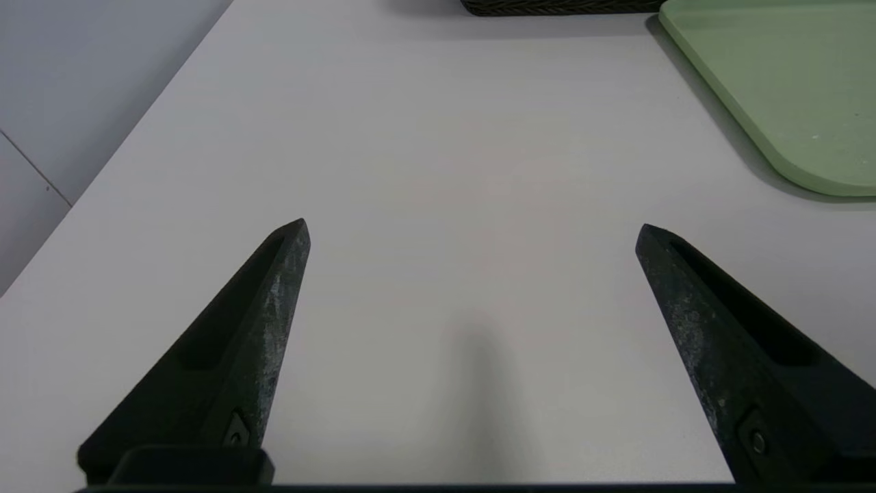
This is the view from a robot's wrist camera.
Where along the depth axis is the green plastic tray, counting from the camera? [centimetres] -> about 32.9 cm
